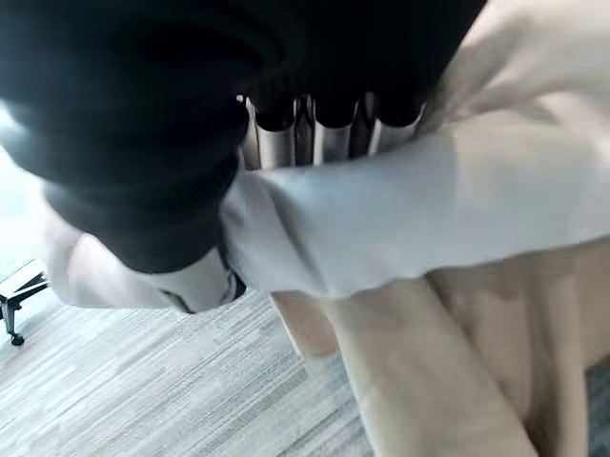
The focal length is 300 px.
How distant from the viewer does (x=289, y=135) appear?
0.084m

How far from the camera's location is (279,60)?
60 mm

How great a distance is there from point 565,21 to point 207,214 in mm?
142

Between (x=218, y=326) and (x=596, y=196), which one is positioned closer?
(x=596, y=196)

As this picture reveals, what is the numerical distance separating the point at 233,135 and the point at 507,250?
9.4cm

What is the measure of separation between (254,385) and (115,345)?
513 millimetres

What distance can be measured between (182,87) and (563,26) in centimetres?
13.5

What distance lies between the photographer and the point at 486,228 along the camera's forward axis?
0.092 meters

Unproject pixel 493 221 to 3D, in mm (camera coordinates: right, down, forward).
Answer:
(61, -6, 90)

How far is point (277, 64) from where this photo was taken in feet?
0.200

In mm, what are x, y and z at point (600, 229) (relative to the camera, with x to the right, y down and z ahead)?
(96, -4, 91)

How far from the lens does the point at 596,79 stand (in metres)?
0.090

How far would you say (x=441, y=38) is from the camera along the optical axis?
0.065 m

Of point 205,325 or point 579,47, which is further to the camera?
point 205,325

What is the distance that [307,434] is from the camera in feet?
1.663

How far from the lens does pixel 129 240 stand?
0.246 feet

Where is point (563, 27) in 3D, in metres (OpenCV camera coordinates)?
(0.096, -0.076, 0.102)

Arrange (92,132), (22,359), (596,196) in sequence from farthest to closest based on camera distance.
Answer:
(22,359) → (596,196) → (92,132)

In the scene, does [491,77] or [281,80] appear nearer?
[281,80]

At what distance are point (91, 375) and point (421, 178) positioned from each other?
1047 millimetres

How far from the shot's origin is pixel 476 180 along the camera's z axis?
0.086 metres

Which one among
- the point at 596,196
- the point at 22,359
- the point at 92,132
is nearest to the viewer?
the point at 92,132
